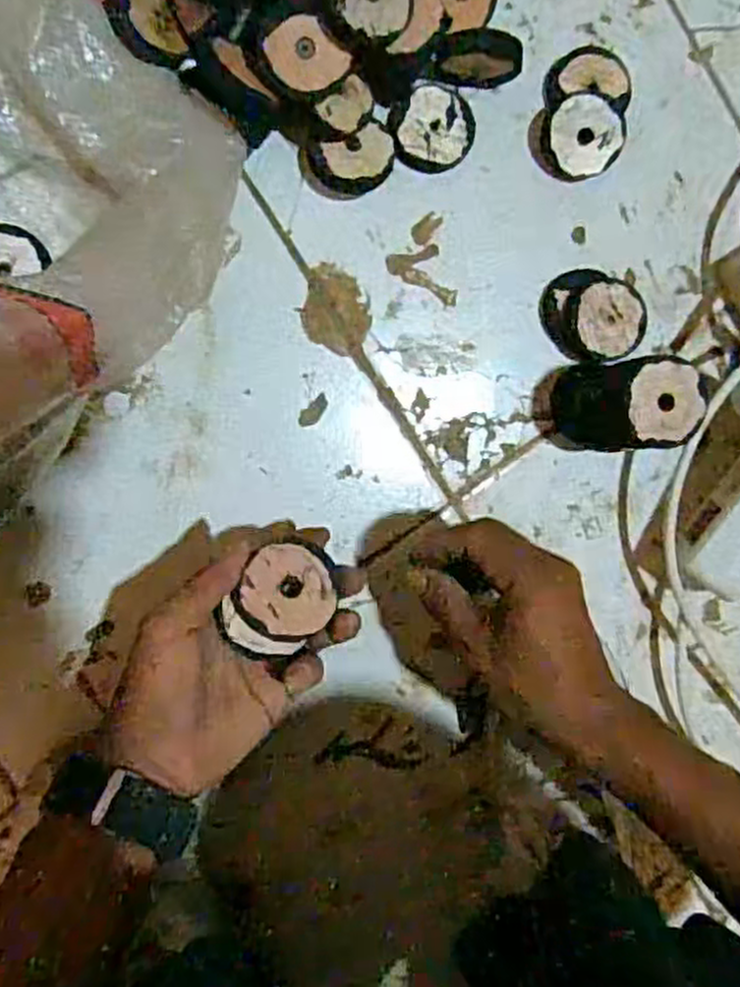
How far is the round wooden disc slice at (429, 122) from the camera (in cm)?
48.0
